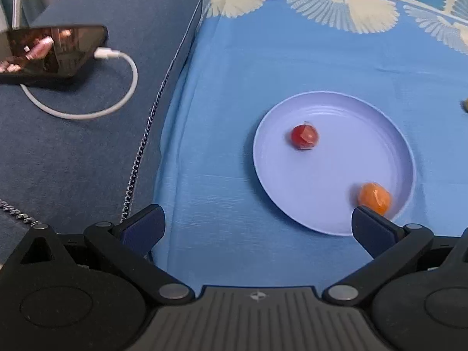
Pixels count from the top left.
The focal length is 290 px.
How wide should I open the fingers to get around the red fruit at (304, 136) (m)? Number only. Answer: 0.03
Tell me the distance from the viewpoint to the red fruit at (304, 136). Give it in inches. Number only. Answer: 13
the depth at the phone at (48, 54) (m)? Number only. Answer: 0.20
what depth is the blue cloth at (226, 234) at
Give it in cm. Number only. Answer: 29
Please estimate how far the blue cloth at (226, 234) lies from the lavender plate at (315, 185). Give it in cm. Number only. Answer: 11
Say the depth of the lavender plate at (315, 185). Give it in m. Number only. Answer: 0.32
